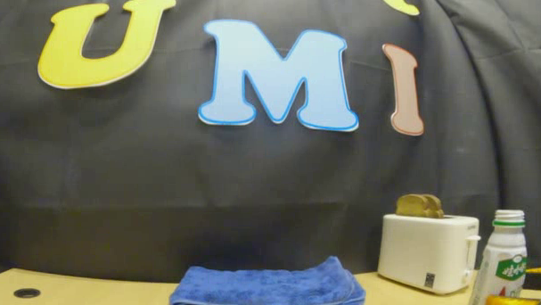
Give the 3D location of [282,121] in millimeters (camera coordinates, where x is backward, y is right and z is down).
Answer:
(-665, 30, -83)

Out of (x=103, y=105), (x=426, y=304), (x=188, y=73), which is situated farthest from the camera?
(x=188, y=73)

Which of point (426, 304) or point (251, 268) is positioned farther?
point (251, 268)

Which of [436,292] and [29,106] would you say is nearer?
[436,292]

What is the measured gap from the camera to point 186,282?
49.6 centimetres

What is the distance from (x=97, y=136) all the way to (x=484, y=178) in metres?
1.141

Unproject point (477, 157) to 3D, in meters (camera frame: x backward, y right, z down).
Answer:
(-0.773, 0.696, -0.019)

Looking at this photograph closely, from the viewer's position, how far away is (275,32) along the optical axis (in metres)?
0.724

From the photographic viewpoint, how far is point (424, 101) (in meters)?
0.792

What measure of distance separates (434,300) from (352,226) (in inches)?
11.43

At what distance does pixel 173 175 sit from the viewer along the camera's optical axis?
0.587 m

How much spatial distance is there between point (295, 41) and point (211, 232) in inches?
23.54

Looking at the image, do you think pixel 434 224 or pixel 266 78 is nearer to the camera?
pixel 434 224

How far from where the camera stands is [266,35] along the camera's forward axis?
0.716m

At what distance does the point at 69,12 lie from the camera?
588 mm

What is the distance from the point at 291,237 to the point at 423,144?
1.625 feet

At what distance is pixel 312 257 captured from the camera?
627 millimetres

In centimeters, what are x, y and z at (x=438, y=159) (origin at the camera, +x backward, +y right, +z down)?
(-75.8, 51.2, 0.0)

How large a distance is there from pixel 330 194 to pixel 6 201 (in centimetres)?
80.8

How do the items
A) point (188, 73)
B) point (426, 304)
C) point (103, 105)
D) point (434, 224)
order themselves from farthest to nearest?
1. point (188, 73)
2. point (103, 105)
3. point (434, 224)
4. point (426, 304)

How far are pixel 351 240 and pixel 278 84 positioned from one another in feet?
1.538

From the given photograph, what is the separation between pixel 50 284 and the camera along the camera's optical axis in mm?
428

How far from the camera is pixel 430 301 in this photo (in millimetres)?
435
